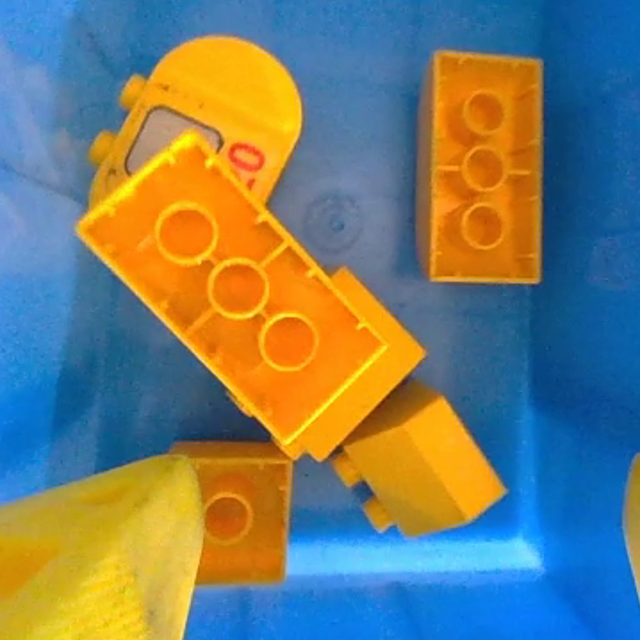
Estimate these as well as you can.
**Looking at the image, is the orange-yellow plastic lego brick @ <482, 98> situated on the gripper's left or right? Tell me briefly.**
In this image, the orange-yellow plastic lego brick @ <482, 98> sits on the gripper's right.

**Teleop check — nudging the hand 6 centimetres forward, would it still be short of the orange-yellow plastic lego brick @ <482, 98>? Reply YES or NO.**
YES

